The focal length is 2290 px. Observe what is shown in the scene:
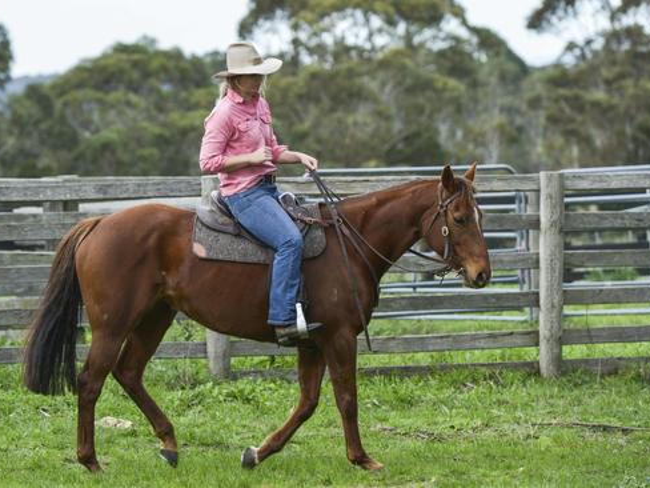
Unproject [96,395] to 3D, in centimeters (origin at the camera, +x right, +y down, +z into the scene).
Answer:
(-144, 95, 1442)

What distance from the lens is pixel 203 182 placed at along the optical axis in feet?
65.1

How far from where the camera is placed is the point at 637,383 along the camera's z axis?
805 inches

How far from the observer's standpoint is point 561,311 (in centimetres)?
2086

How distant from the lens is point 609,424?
1699cm

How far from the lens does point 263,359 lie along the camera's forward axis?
70.0 feet

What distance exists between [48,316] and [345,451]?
221 cm

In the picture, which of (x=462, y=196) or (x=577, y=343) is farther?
(x=577, y=343)

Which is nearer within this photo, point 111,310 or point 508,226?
point 111,310

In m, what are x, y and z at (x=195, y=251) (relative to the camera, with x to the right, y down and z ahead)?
(-0.84, 0.05, 14.70)

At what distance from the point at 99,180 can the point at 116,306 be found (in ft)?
23.6

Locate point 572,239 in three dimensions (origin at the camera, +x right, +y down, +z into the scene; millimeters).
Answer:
(4295, -81, 39820)

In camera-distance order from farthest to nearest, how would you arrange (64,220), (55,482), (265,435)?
(64,220) → (265,435) → (55,482)

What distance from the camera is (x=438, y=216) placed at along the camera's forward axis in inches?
568

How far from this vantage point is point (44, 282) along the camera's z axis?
2009 centimetres

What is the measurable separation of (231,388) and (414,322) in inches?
361

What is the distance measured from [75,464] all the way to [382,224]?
2.52 metres

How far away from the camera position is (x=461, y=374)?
20.6 m

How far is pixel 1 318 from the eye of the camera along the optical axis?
1982 centimetres

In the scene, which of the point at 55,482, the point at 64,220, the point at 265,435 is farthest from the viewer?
the point at 64,220

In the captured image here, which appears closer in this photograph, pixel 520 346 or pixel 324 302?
pixel 324 302

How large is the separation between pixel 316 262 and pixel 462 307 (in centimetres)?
637

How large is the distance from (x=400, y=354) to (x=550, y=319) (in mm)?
1948
